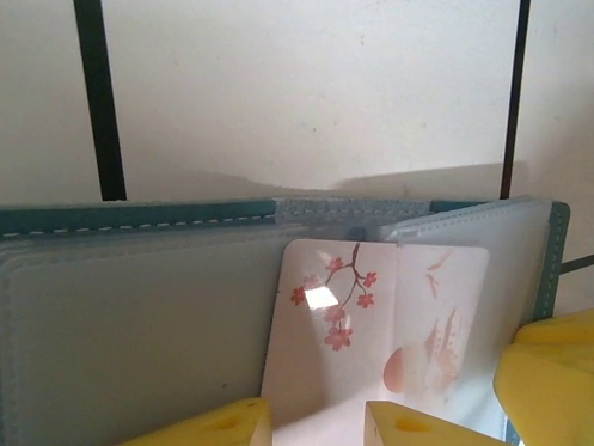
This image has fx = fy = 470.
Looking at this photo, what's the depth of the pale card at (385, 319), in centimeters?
9.8 centimeters
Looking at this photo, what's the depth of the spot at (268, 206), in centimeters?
9.4 centimeters
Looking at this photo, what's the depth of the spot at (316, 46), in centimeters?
9.3 centimeters
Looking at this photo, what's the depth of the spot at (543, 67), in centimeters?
12.6 centimeters
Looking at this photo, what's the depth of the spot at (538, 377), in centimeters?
11.0 centimeters
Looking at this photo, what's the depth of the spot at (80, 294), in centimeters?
7.4 centimeters
